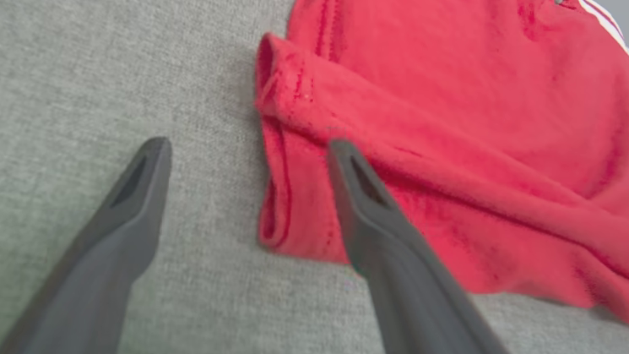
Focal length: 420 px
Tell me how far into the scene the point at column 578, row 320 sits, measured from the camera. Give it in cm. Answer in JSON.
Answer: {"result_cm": 18.4}
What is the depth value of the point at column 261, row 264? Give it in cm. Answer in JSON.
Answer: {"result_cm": 11.6}
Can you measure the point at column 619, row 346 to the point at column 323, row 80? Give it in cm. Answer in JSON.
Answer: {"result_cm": 16.9}
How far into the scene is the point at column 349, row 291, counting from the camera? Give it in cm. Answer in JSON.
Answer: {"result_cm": 12.9}
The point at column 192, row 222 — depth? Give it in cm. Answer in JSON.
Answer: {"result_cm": 10.8}
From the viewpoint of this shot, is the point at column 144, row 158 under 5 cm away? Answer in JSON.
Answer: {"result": false}
